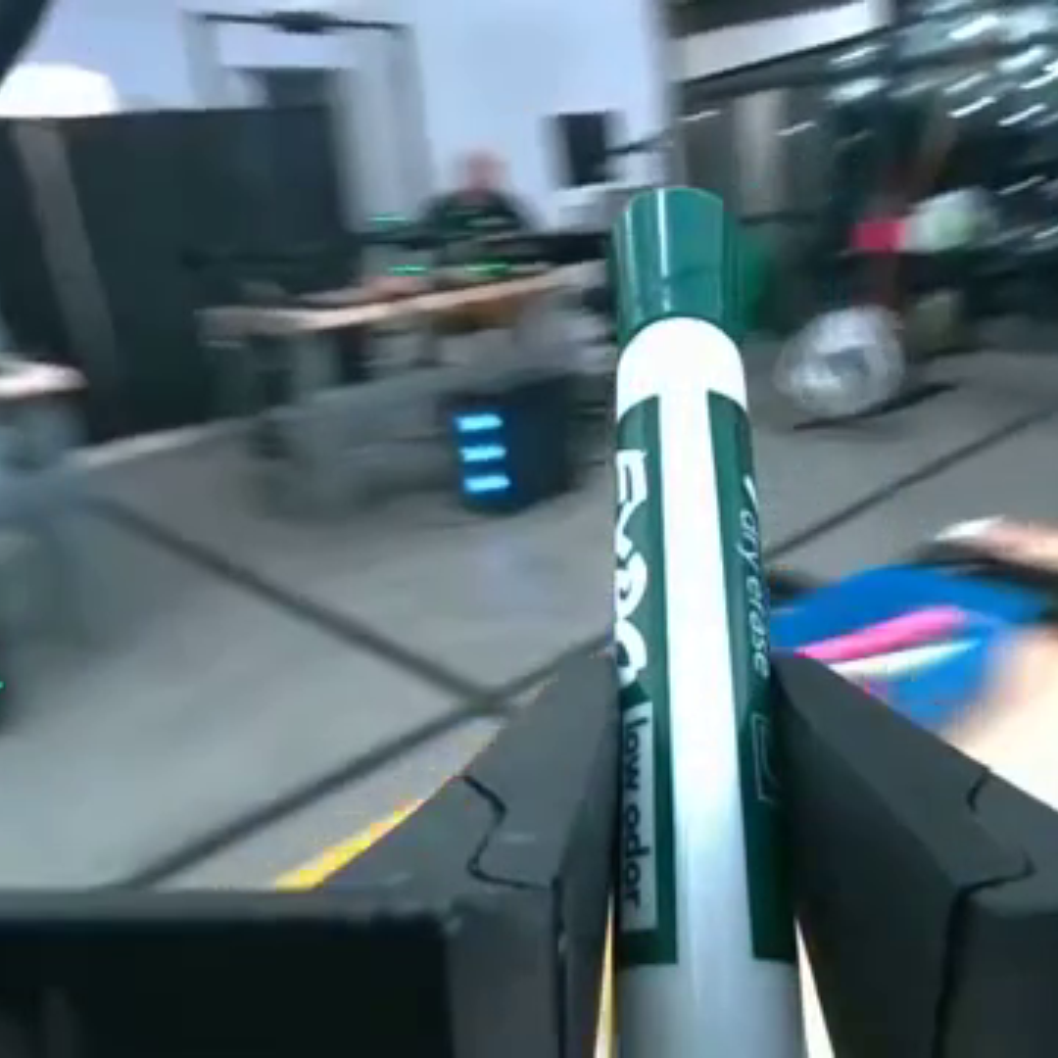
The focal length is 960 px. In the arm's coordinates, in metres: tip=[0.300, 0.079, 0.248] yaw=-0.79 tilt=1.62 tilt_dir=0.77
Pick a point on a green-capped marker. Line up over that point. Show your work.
Green-capped marker: at (677, 559)
Where the gripper would land: (699, 704)
Offset right in the image ≈ -0.001 m
Offset up in the image ≈ -0.001 m
Image right, in the arm's axes = (cos(yaw), sin(yaw)) = (cos(-0.79), sin(-0.79)) = (0.704, -0.710)
Image up, in the arm's axes = (-sin(yaw), cos(yaw)) = (0.710, 0.704)
Move = offset right × image right + offset up × image up = -0.001 × (0.704, -0.710) + (-0.001) × (0.710, 0.704) = (-0.001, 0.000) m
Target = tip + move = (0.300, 0.079) + (-0.001, 0.000) = (0.299, 0.079) m
Distance to move = √((-0.001)² + 0.000²) = 0.001 m
Lined up before moving (within 0.02 m)? 0.001 < 0.02, so yes
